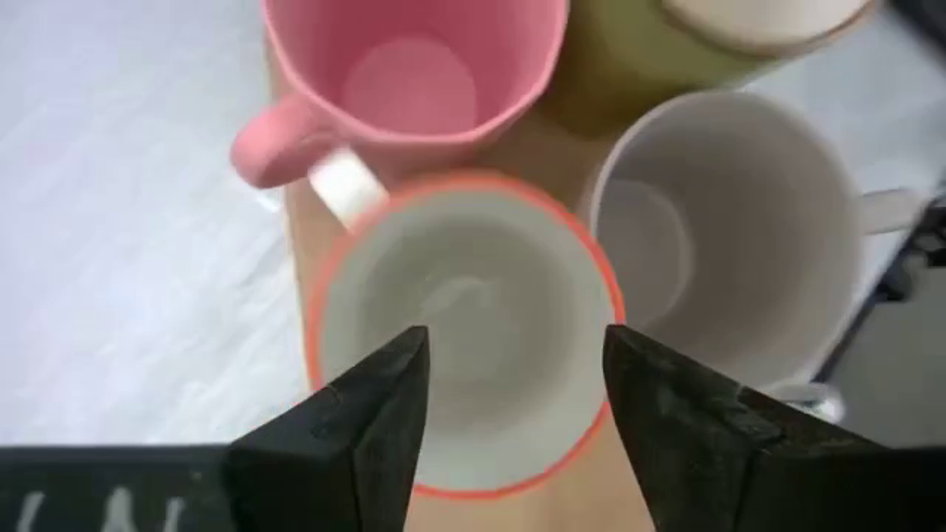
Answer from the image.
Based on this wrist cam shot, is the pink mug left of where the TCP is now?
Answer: yes
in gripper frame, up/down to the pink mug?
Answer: Moving 6.6 centimetres up aligns it.
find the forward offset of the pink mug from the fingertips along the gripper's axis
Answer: Approx. 13.9 centimetres.
